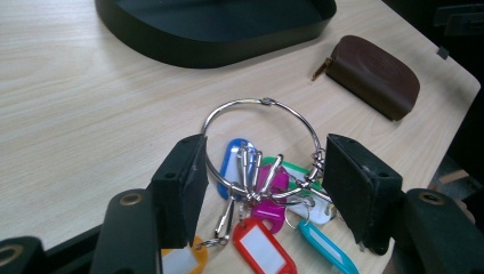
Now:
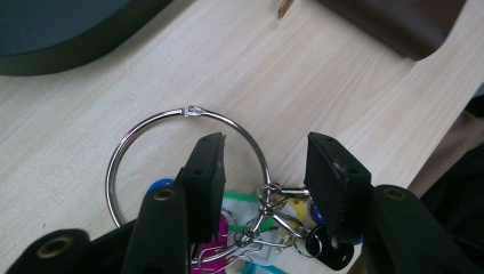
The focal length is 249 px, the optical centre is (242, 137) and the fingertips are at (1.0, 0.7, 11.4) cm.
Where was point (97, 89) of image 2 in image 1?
[205, 82]
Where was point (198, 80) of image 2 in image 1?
[266, 95]
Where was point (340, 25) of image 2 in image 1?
[348, 94]
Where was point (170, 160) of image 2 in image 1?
[245, 131]
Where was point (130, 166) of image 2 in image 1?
[218, 127]
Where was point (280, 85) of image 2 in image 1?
[315, 112]
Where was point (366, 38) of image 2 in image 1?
[365, 104]
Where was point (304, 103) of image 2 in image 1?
[332, 126]
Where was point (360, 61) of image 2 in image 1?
[363, 114]
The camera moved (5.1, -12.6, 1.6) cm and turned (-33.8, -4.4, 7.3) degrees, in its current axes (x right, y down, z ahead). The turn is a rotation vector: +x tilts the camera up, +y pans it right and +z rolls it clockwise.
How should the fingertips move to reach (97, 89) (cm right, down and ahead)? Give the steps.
Same point in image 1: (205, 82)
Lens distortion: small
With the camera's turn undone = (205, 82) rotated by (33.8, 4.4, -7.3) degrees = (193, -113)
Shift in y = -113 - 89 = -202 px
Pixels from centre = -113 - 137 = -250 px
Depth = (focal length * move down - pixels from centre * move ahead) / shift = (249 * (-12.6) - (-250) * 1.6) / (-202) = (-3137.4 - (-400)) / (-202) = -2737.4 / (-202) = 13.6 cm
Right of the camera = (x - centre x) * depth / focal length = (97 - 242) * 13.6 / 249 = -7.9 cm
Down from the camera = (y - centre y) * depth / focal length = (89 - 137) * 13.6 / 249 = -2.6 cm
Offset = (right, down, depth) - fingertips = (-7.9, -2.6, 13.6) - (1.0, 0.7, 11.4) = (-8.9, -3.3, 2.2) cm
Between the fingers? no
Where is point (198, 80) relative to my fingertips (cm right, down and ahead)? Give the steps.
Same point in image 1: (266, 95)
Lens distortion: small
With the camera's turn undone = (266, 95) rotated by (33.8, 4.4, -7.3) degrees = (279, -106)
Shift in y = -106 - 80 = -186 px
Pixels from centre = -106 - 137 = -243 px
Depth = (focal length * move down - pixels from centre * move ahead) / shift = (249 * (-12.6) - (-243) * 1.6) / (-186) = (-3137.4 - (-388.8)) / (-186) = -2748.6 / (-186) = 14.8 cm
Right of the camera = (x - centre x) * depth / focal length = (198 - 242) * 14.8 / 249 = -2.6 cm
Down from the camera = (y - centre y) * depth / focal length = (80 - 137) * 14.8 / 249 = -3.4 cm
Offset = (right, down, depth) - fingertips = (-2.6, -3.4, 14.8) - (1.0, 0.7, 11.4) = (-3.6, -4.1, 3.4) cm
Between the fingers? no
